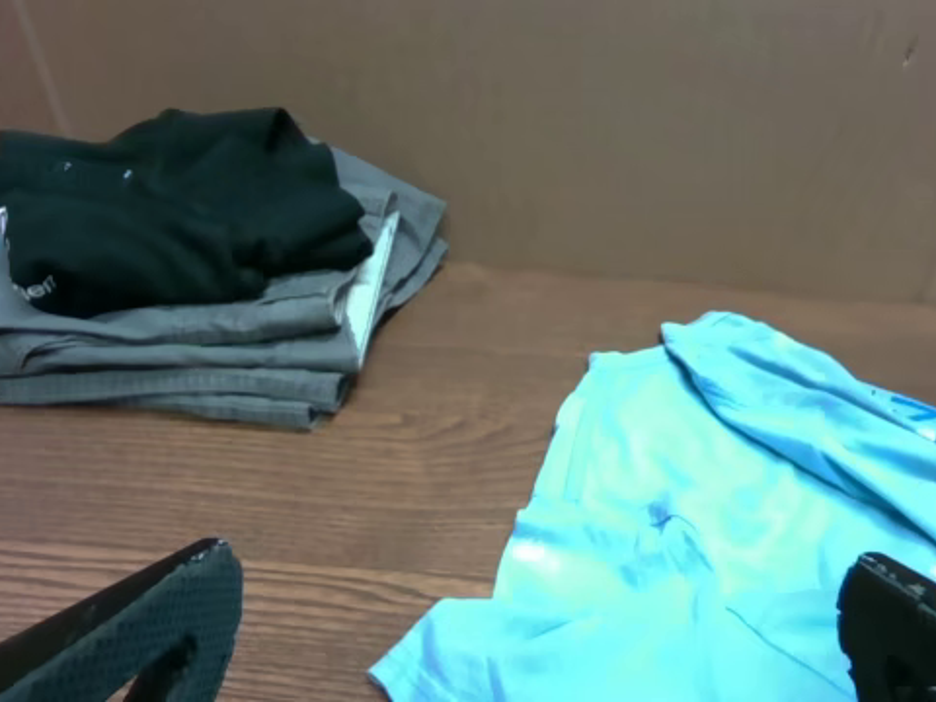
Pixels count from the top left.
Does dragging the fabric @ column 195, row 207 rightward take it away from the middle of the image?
no
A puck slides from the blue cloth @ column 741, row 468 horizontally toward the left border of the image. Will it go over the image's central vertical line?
yes
